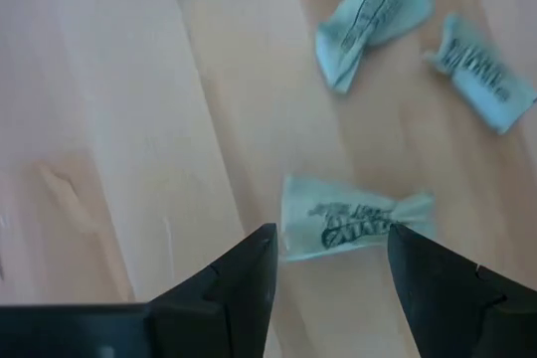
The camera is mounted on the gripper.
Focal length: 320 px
> To aim straight at the stray packet seen at x=338, y=218, how far up or down in the gripper's frame should the gripper travel?
Up 0.4 cm.
> How much more forward travel do the fingers need to be level with the stray packet seen at x=338, y=218?
0.7 cm.
> What left-right shift would put the TCP in line with the stray packet seen at x=338, y=218?
Right 0.2 cm.
